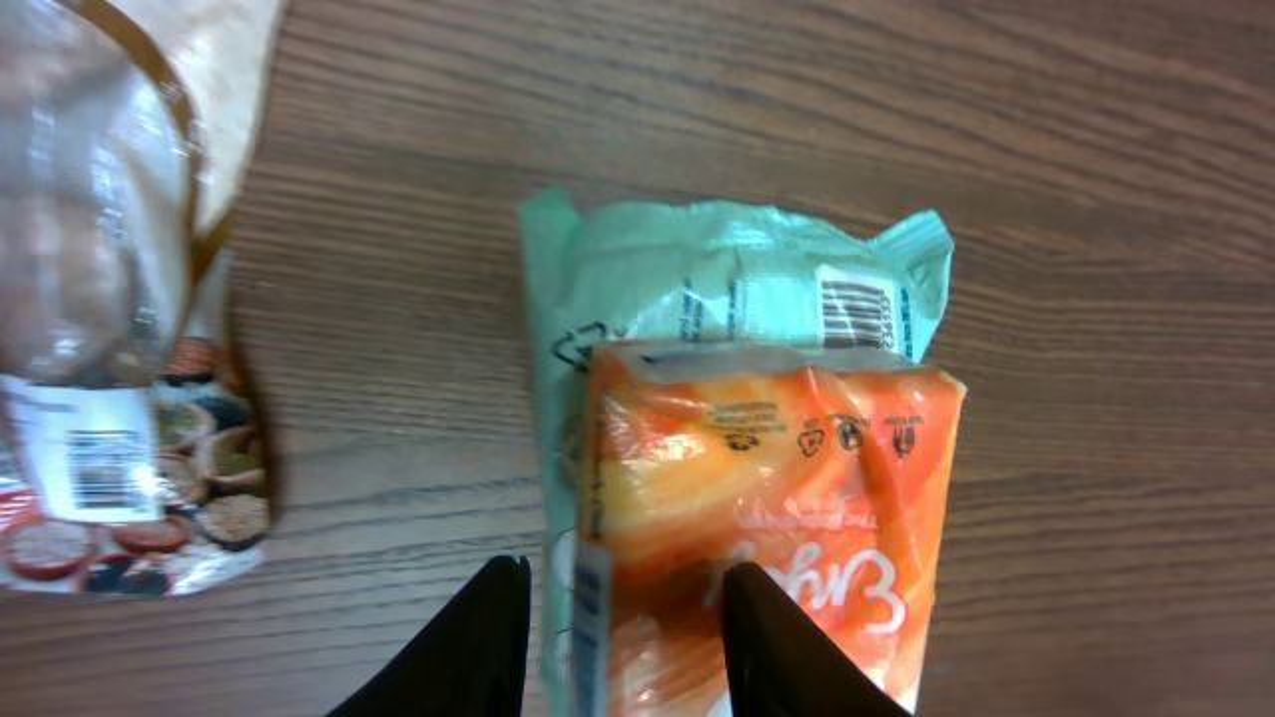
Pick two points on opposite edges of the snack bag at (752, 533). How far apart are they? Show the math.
Physical size ≈ 5.4 cm
Opposite edges: (580, 526), (938, 541)
Apparent size = sqrt((938 - 580)^2 + (541 - 526)^2) = 358 px
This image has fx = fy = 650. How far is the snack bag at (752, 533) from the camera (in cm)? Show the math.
Distance = focal length * physical size / apparent size = 650 * 5.4 / 358 = 9.8 cm
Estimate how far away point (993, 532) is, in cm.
27.1
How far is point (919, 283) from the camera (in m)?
0.122
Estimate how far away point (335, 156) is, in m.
0.187
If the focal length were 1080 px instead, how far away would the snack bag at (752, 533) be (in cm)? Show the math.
Distance = focal length * physical size / apparent size = 1080 * 5.4 / 358 = 16.3 cm
